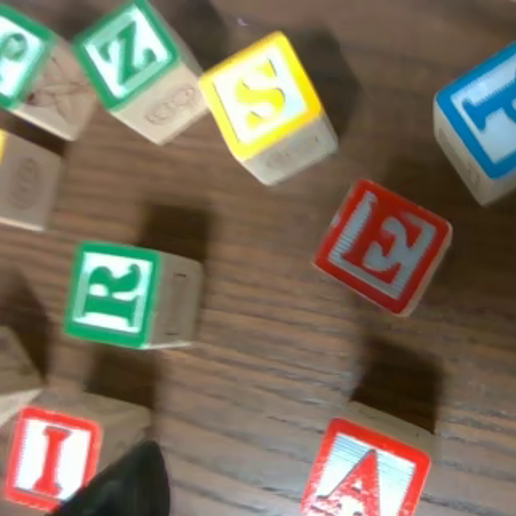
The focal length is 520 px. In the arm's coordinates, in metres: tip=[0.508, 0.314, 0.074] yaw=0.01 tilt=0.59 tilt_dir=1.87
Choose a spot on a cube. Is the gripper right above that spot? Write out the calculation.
Cube: at (16, 66)
Going straight down, the gripper lands at: (367, 438)
Gap right in the picture ≈ -0.118 m
Gap up in the picture ≈ 0.117 m
Picture right, in the arm's axes = (cos(yaw), sin(yaw)) = (cos(0.01), sin(0.01)) = (1.000, 0.010)
Picture up, in the arm's axes = (-sin(yaw), cos(yaw)) = (-0.010, 1.000)
Move = gap right × picture right + gap up × picture up = -0.118 × (1.000, 0.010) + 0.117 × (-0.010, 1.000) = (-0.119, 0.116) m
Target = tip + move = (0.508, 0.314) + (-0.119, 0.116) = (0.389, 0.430) m
Distance to move = √((-0.119)² + 0.116²) = 0.166 m
Lined up (within 0.02 m)? 0.166 ≥ 0.02, so no
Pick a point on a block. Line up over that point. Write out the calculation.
Block: at (273, 122)
Going straight down, the gripper lands at: (367, 438)
Gap right in the picture ≈ -0.028 m
Gap up in the picture ≈ 0.090 m
Picture right, in the arm's axes = (cos(yaw), sin(yaw)) = (cos(0.01), sin(0.01)) = (1.000, 0.010)
Picture up, in the arm's axes = (-sin(yaw), cos(yaw)) = (-0.010, 1.000)
Move = gap right × picture right + gap up × picture up = -0.028 × (1.000, 0.010) + 0.090 × (-0.010, 1.000) = (-0.029, 0.090) m
Target = tip + move = (0.508, 0.314) + (-0.029, 0.090) = (0.479, 0.404) m
Distance to move = √((-0.029)² + 0.090²) = 0.095 m
Already lined up (within 0.02 m)? 0.095 ≥ 0.02, so no
